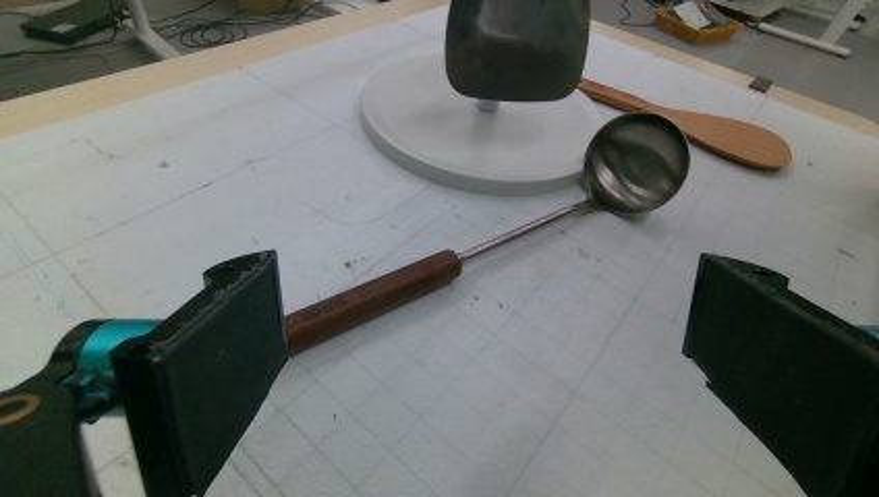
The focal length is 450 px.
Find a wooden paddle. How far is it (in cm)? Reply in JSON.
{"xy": [743, 141], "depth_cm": 39.6}
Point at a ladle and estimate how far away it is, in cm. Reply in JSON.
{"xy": [635, 164], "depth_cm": 30.4}
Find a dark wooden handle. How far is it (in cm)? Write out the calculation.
Position in the image: (343, 311)
Endpoints: (364, 284), (378, 314)
Apparent size = sqrt((378 - 364)^2 + (314 - 284)^2) = 33 px
Actual size: about 1.7 cm
Depth = focal length * actual size / apparent size = 450 * 1.7 / 33 = 23.2 cm
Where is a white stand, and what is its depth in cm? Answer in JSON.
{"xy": [508, 150], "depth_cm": 33.9}
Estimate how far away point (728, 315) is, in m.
0.08
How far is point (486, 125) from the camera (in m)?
0.36
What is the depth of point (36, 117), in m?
0.32
